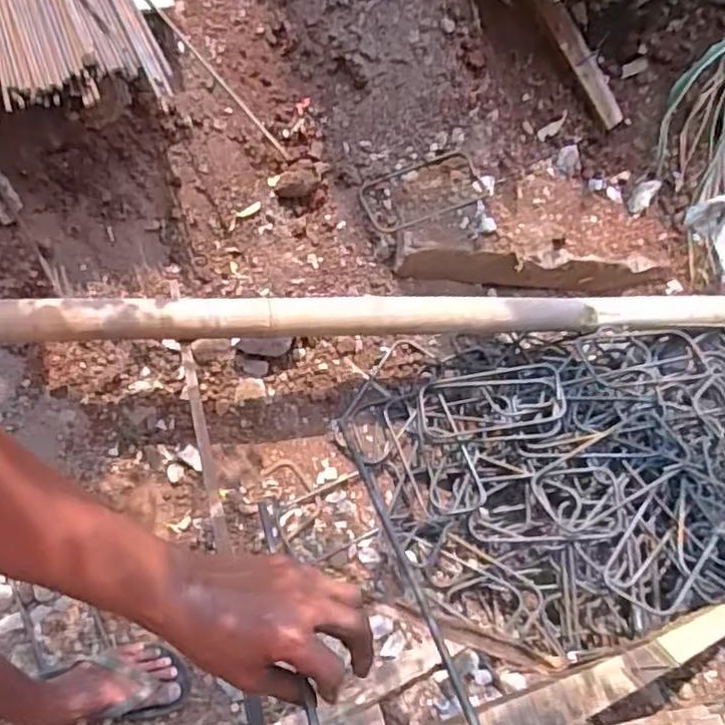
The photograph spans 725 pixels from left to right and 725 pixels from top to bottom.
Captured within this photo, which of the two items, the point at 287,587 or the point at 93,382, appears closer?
the point at 287,587

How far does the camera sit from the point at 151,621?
0.417m

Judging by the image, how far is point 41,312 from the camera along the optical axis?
1.014 m

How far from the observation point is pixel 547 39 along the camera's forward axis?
58.81 inches

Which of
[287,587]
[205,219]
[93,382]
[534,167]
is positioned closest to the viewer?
[287,587]

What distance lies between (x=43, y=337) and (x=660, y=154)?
56.21 inches

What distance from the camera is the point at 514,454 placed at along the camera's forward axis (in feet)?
4.247

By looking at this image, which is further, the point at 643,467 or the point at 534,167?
the point at 534,167

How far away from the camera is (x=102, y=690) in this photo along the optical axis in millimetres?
1055

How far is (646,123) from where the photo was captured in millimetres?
1644

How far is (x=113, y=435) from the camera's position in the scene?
123.3 centimetres

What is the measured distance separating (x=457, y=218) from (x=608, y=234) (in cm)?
39.8

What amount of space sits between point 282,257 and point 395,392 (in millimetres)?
357

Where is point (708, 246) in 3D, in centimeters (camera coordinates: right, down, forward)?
(81.8, -27.5, 166.4)

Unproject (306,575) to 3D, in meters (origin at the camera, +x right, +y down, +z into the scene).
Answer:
(-0.040, 0.150, 0.466)

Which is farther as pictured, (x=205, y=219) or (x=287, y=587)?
(x=205, y=219)

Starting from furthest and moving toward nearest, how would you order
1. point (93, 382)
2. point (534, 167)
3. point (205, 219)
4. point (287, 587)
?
point (534, 167) > point (205, 219) > point (93, 382) > point (287, 587)

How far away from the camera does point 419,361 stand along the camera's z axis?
139.9 cm

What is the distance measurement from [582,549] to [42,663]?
0.983 m

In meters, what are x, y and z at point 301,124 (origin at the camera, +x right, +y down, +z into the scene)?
(-0.128, -0.488, 1.383)

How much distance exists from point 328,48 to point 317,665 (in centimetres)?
125.4

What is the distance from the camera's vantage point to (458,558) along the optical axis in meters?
1.275

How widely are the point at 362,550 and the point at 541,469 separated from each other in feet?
1.212
